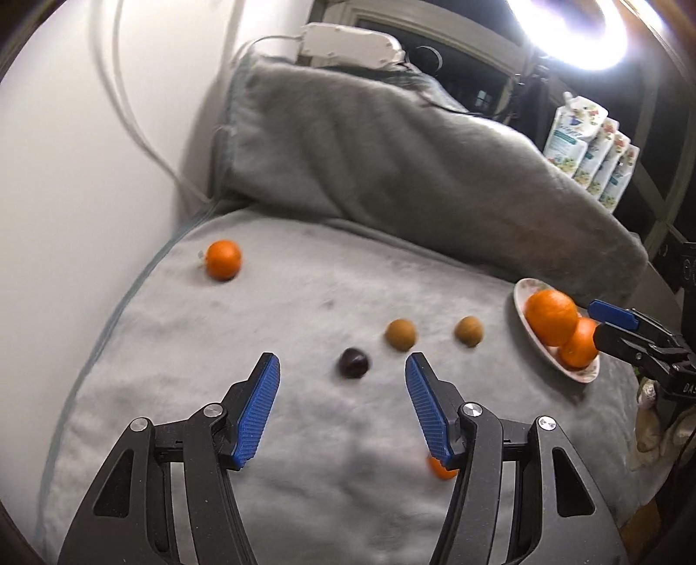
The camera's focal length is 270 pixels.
Taking depth into account, what's the distance between point (529, 363) and point (277, 87)? approx. 42.7 centimeters
Work out how far point (165, 321) is from the camera's viewpoint. approx. 18.4 centimeters
Depth to point (277, 87), please. approx. 23.4 centimeters
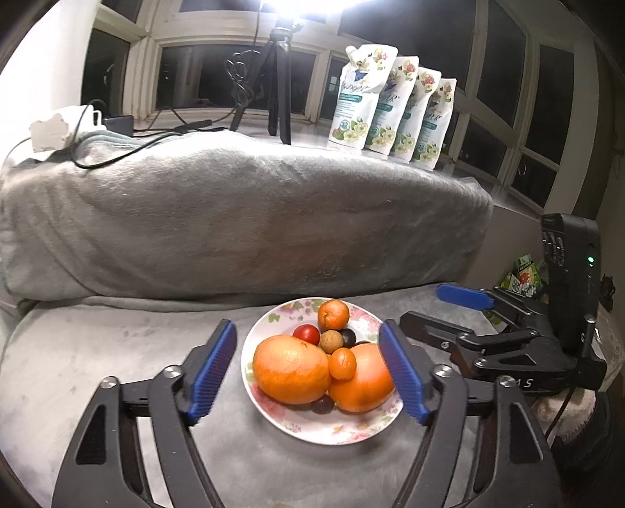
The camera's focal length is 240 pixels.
Taking depth into account, what's the distance between point (138, 259) and point (391, 340)? approx. 25.8 centimeters
Work out how far point (400, 118) is from the camera's viewpoint. approx. 37.7 centimeters
Depth to point (391, 340), please. approx. 9.8 centimeters
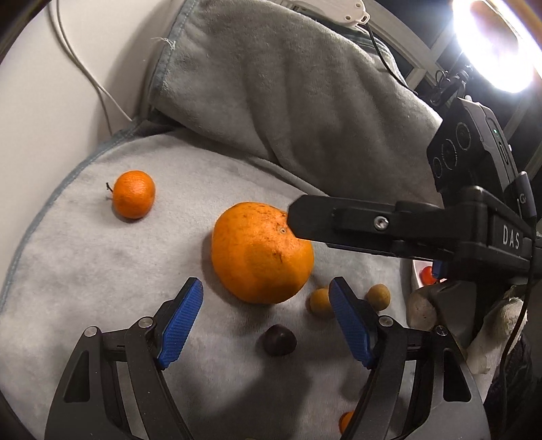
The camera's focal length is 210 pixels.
Taking depth into account, what's the distance between point (385, 100) and point (164, 195)? approx. 24.2 centimeters
Work out how far point (192, 345) is from the camera's viewpoint. approx. 10.5 centimeters
Depth to point (182, 336), please. approx. 7.9 centimeters
